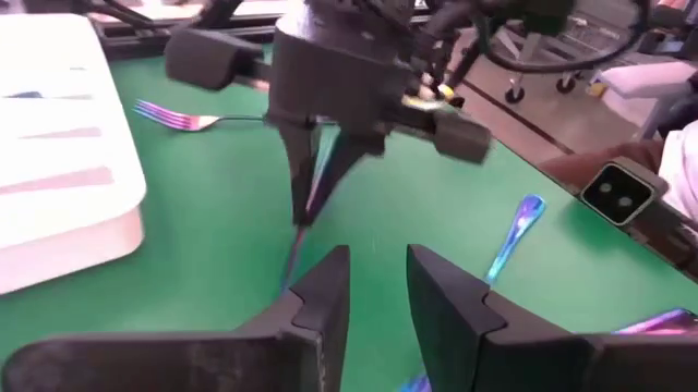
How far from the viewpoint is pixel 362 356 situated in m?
0.199

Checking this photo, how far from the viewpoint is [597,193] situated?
31.0 cm

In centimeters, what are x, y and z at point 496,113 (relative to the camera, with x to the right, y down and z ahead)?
(87.9, -52.1, 213.9)

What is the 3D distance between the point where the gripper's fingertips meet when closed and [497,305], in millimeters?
46

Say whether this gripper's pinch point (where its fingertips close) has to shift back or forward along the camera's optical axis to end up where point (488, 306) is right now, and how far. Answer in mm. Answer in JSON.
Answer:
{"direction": "back", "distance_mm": 43}

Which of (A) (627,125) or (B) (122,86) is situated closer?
(B) (122,86)

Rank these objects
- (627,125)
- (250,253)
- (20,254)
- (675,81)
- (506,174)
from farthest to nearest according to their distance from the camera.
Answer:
(627,125), (675,81), (506,174), (250,253), (20,254)

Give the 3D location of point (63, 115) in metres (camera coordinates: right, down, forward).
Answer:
(-0.237, -0.069, 0.287)

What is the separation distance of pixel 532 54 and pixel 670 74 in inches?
60.40

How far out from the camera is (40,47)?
346 millimetres

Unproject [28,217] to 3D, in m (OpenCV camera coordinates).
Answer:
(-0.211, 0.012, 0.229)

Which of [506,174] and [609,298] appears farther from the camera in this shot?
[506,174]

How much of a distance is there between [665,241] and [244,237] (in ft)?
1.100

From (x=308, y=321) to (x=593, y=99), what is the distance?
306.4cm

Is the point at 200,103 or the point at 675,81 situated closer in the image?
the point at 200,103

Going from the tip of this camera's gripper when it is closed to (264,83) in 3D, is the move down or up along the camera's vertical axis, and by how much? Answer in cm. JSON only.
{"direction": "up", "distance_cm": 8.9}

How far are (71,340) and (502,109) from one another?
7.999ft

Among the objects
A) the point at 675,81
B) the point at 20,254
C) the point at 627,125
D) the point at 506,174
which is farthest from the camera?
the point at 627,125

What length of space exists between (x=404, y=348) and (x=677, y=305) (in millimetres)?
210

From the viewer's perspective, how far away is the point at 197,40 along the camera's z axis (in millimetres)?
193

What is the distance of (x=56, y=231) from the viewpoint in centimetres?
18.2

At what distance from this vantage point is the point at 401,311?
22.3 centimetres

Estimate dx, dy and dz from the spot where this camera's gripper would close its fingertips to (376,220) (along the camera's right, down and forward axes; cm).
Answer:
(0.9, -0.3, 16.7)

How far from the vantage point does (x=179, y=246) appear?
23.5cm

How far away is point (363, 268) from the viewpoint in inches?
9.55

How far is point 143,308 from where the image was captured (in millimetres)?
202

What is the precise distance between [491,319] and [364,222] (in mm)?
212
